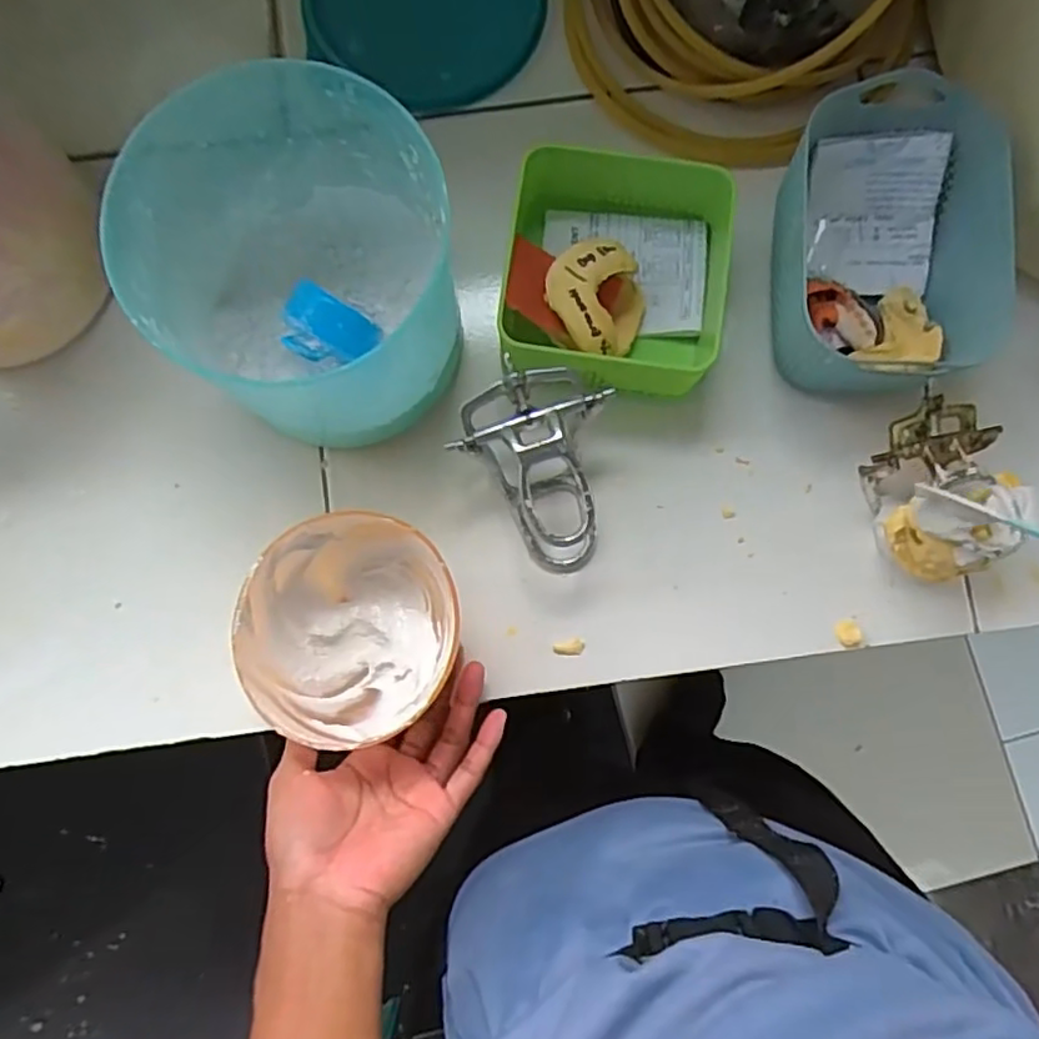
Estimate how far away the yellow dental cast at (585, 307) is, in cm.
47.0
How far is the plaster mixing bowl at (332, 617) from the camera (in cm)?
43.2
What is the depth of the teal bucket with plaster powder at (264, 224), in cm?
43.1
